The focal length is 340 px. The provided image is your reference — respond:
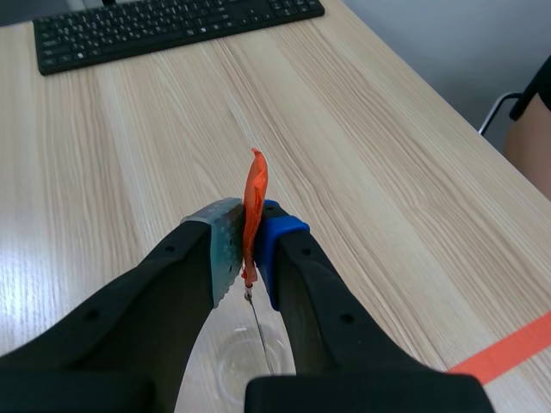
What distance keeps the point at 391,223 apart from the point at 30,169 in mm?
392

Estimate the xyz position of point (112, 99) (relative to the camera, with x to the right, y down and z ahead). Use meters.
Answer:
(-0.216, -0.136, 0.427)

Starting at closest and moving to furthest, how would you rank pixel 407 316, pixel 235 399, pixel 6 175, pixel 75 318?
pixel 75 318 → pixel 235 399 → pixel 407 316 → pixel 6 175

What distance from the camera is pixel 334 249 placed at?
0.322m

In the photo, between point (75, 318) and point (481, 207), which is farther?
point (481, 207)

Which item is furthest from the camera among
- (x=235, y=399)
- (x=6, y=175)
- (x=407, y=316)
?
(x=6, y=175)

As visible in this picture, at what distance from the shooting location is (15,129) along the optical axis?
0.398 m

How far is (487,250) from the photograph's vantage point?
1.051ft

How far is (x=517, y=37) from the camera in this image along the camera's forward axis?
0.604 meters

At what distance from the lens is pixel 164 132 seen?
398 mm

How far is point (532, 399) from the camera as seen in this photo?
255 mm

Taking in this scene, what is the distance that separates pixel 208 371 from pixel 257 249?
19.3 centimetres

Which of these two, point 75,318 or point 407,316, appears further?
point 407,316

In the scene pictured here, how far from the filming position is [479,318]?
286mm

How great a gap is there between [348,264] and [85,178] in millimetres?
291

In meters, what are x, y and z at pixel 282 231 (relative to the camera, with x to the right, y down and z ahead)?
(0.001, 0.008, 0.102)

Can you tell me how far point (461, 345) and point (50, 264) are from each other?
371 millimetres

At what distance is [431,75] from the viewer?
69.9 cm

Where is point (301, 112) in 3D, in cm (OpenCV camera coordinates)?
(2.6, -11.5, 41.8)

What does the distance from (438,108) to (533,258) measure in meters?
0.207

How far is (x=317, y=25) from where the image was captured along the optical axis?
20.37 inches

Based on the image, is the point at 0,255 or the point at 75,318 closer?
the point at 75,318

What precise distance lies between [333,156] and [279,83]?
138 millimetres
